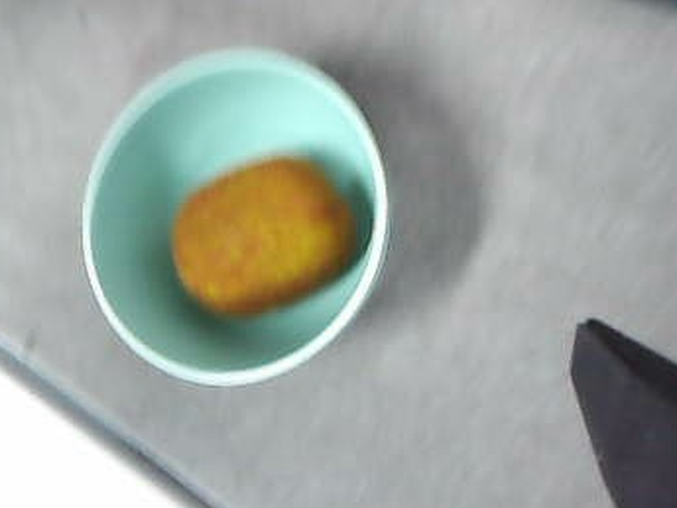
axial distance tip to the bowl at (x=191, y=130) (centimeters)	23.3
lateral correction for the bowl	left
